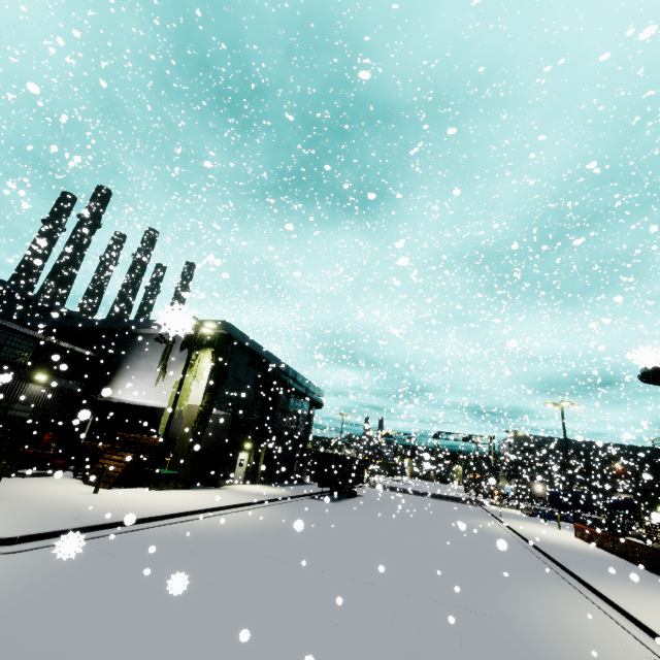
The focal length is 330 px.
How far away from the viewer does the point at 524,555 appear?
16.7 meters

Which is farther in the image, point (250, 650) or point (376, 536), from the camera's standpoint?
point (376, 536)

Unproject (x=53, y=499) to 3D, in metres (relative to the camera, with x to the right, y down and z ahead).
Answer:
(-10.67, 6.53, 12.71)

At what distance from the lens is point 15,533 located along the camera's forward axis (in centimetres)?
849

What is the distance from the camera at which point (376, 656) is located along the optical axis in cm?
592

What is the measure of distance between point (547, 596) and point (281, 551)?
880cm

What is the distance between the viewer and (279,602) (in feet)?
24.5

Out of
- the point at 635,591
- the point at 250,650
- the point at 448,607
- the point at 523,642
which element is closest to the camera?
the point at 250,650

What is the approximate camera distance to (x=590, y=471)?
7450 cm

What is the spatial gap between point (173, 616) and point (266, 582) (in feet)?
9.29

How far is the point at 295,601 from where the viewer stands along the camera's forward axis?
764 centimetres

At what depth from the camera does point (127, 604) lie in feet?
21.1

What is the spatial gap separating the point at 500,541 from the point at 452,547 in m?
13.3

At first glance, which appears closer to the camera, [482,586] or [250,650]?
[250,650]

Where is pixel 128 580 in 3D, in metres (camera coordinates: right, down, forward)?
(-4.58, 5.68, 7.49)

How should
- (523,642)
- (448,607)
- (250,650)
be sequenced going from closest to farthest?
1. (250,650)
2. (523,642)
3. (448,607)

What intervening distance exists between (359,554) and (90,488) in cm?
1406

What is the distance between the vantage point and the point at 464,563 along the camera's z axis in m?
13.3

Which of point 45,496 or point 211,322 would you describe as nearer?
point 45,496

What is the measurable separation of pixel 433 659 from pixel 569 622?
5.53 m

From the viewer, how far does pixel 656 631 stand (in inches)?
324

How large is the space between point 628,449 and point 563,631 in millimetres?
91991

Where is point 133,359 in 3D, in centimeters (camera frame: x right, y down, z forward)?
(-1479, 221, 2484)
